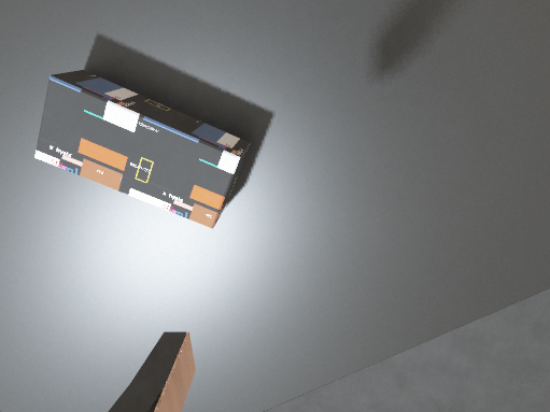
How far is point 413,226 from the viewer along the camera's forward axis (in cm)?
22.1

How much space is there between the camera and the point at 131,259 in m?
0.250

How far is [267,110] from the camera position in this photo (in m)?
0.208

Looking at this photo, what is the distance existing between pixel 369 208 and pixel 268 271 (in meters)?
0.067

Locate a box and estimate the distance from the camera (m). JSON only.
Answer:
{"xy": [139, 146], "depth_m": 0.195}

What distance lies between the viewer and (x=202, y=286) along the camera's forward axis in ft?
0.824

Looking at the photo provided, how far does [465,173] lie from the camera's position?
207mm

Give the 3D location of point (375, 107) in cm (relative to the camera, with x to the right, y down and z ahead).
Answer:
(4.8, -4.7, 20.1)

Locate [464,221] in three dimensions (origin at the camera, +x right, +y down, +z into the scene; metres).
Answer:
(0.099, 0.008, 0.216)

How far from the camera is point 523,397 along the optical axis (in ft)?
3.291

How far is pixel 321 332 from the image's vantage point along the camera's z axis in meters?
0.254

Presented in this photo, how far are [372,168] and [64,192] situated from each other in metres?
0.160

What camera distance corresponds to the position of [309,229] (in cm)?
22.9
